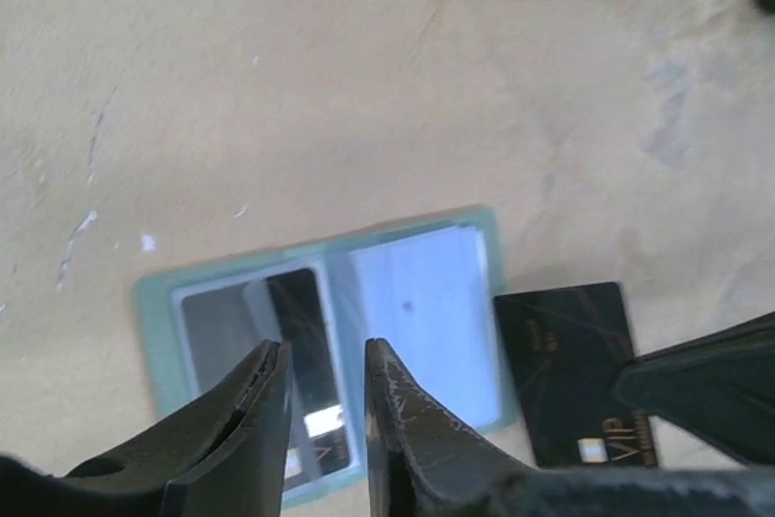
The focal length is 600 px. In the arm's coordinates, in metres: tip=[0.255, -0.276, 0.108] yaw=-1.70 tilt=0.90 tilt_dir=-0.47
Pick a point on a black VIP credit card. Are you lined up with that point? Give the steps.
Black VIP credit card: pixel (564, 326)
Going straight down, the gripper lands at: (246, 316)
Gap right in the picture ≈ 0.126 m
Gap up in the picture ≈ -0.006 m
Picture right, in the arm's axes = (cos(yaw), sin(yaw)) = (cos(-1.70), sin(-1.70)) = (-0.129, -0.992)
Picture up, in the arm's axes = (-sin(yaw), cos(yaw)) = (0.992, -0.129)
Move = gap right × picture right + gap up × picture up = 0.126 × (-0.129, -0.992) + (-0.006) × (0.992, -0.129) = (-0.022, -0.124) m
Goal = tip + move = (0.255, -0.276) + (-0.022, -0.124) = (0.233, -0.400) m
Length of the move = √((-0.022)² + (-0.124)²) = 0.126 m
Lined up (within 0.02 m)? 0.126 ≥ 0.02, so no
